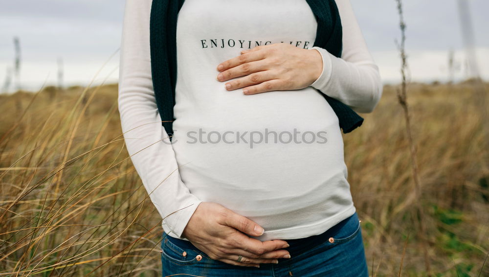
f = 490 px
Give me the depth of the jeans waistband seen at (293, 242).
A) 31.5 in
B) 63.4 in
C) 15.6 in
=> A) 31.5 in
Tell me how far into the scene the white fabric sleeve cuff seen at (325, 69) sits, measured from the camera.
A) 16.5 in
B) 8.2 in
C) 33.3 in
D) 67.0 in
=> C) 33.3 in
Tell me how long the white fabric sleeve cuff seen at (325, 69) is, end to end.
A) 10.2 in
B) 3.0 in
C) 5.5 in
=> B) 3.0 in
